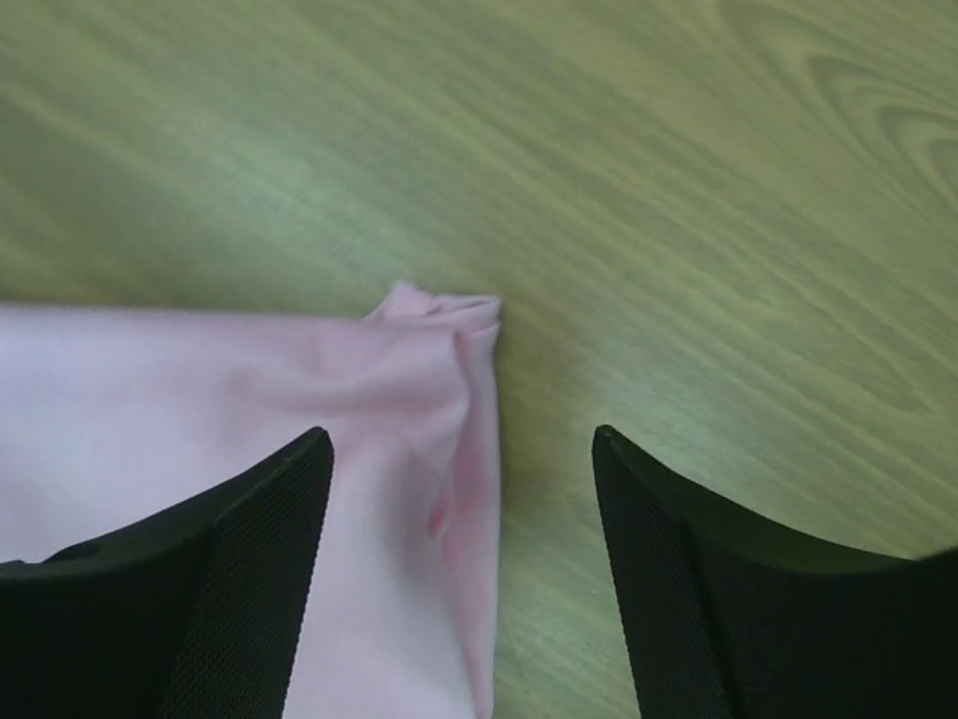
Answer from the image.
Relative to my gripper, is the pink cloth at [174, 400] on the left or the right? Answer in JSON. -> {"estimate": "left"}
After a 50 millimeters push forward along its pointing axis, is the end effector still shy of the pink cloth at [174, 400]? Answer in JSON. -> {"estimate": false}
